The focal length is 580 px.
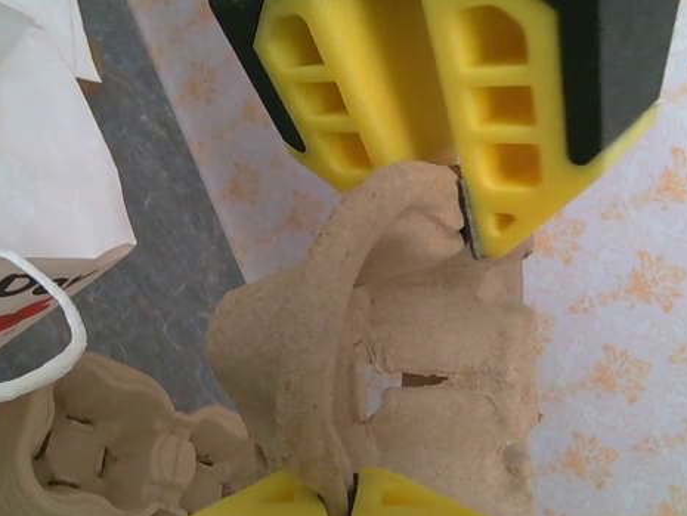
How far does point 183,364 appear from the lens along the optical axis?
57.7 centimetres

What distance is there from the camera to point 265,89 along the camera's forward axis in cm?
11.9

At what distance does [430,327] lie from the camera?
5.06 inches

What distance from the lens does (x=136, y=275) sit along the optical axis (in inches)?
22.65

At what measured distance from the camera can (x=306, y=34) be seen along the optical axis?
0.112 metres

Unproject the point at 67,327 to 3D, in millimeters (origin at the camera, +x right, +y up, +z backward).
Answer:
(-237, -60, -492)

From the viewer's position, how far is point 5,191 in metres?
0.279

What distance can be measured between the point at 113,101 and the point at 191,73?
12.8 centimetres

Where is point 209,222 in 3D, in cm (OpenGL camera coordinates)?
(-16.1, 4.2, -69.6)

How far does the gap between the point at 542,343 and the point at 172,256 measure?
0.398m

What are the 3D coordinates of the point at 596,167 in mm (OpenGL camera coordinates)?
(40, 14, -91)

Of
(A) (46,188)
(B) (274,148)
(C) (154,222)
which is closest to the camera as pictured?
(A) (46,188)

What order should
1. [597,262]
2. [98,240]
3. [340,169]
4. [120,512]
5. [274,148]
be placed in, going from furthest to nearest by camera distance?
[274,148] > [597,262] > [120,512] > [98,240] > [340,169]

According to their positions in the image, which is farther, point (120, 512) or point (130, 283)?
point (130, 283)

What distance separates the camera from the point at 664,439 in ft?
1.734

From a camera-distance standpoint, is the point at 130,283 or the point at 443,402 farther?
the point at 130,283

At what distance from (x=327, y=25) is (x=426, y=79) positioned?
3.1 centimetres

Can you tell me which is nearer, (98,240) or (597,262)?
(98,240)

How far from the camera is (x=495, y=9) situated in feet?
0.283

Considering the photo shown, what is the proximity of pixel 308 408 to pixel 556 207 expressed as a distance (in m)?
0.055

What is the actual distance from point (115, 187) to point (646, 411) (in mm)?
509

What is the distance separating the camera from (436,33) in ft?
0.289
